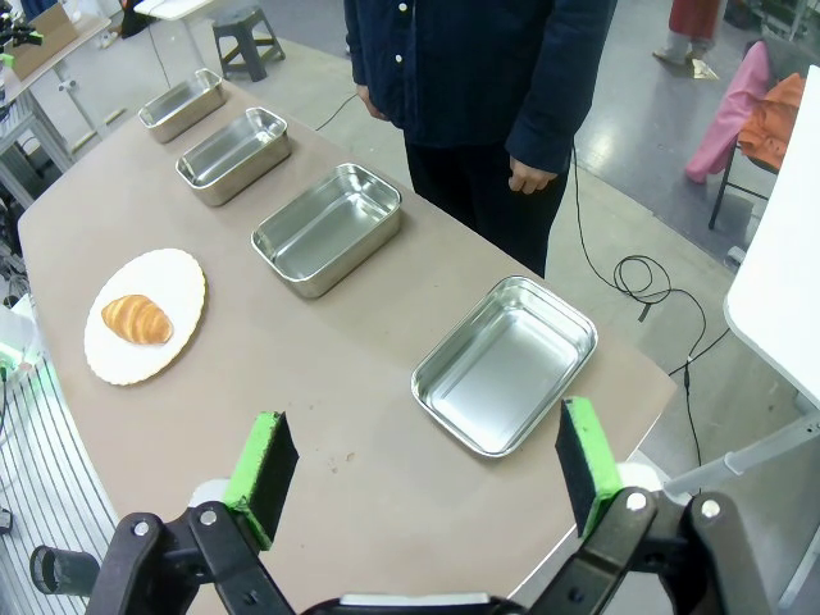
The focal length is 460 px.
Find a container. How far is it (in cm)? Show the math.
Position in the image: (506, 365)
Edges: (447, 431), (559, 297)
Size in the image = sqrt((559 - 447)^2 + (431 - 297)^2) = 175 px
True size ≈ 18.6 cm
Distance from the camera = focal length * true size / size in the image = 460 * 18.6 / 175 = 48.9 cm
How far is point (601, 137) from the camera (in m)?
1.925
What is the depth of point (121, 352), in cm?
56.7
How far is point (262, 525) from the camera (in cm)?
9.9
